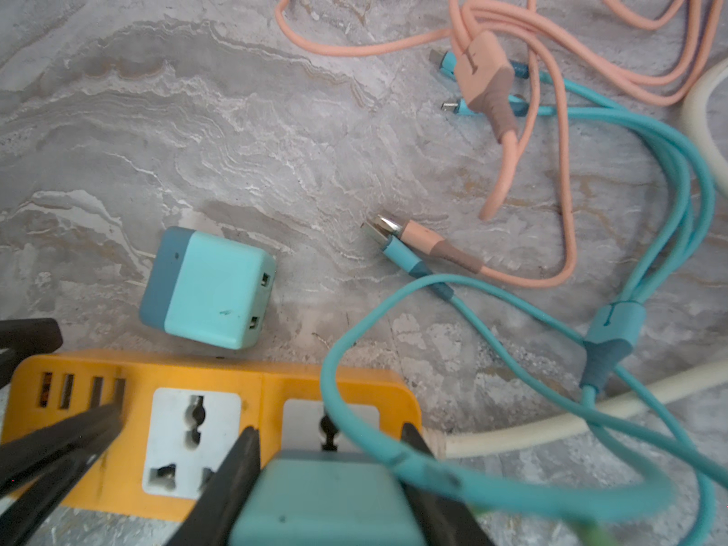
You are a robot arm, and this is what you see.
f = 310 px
Along the camera's viewing axis, point (110, 50) is 169 mm out.
The depth of point (1, 421) is 134 mm.
By my estimate, point (563, 22) is 172 mm from the camera.
In this image, the depth of point (472, 454) is roughly 133 mm.
The range from the camera to point (443, 315) is 147 mm.
In the real scene, point (110, 50) and point (490, 317) are separated by 260 mm, point to point.
The distance from the camera to point (490, 317) comes out to 147 mm.
Relative to the camera, point (181, 130) sits at a depth of 161 mm.
